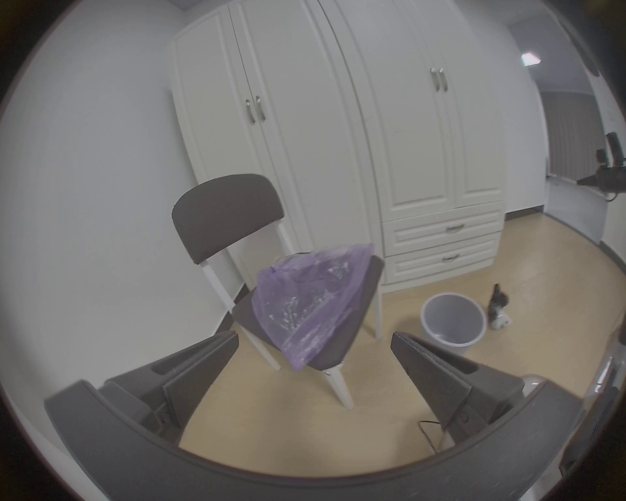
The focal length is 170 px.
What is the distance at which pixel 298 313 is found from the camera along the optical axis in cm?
33.0

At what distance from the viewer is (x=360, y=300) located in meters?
0.366

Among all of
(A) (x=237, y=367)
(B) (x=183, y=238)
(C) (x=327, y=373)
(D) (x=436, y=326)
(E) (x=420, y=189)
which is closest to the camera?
(C) (x=327, y=373)

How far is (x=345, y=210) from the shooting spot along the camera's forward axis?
72.3 centimetres

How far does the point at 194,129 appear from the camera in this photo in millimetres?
578

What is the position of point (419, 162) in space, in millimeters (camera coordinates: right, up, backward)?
(453, 373, -592)

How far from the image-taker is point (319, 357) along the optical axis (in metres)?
0.275

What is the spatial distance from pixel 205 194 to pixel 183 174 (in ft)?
1.912

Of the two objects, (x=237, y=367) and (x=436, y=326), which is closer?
(x=436, y=326)

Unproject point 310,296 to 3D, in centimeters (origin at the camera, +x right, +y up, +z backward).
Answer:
(-0.4, -9.8, -36.1)

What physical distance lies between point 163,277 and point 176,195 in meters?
0.455

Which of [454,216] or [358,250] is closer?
[358,250]

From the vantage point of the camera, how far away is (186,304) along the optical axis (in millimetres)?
729

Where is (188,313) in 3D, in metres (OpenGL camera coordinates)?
(-0.639, -0.323, -0.728)

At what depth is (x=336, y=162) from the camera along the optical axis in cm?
63.1

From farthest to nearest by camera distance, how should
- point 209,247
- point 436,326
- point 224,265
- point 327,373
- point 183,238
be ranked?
point 224,265, point 436,326, point 209,247, point 183,238, point 327,373

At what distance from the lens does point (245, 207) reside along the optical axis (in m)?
0.524

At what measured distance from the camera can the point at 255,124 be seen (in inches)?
22.53

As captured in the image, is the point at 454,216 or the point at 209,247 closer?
the point at 209,247

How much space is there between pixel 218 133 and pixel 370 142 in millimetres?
646

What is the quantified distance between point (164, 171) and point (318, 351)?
1.032m

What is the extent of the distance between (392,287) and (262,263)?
741 millimetres

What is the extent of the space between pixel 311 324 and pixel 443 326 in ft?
2.119
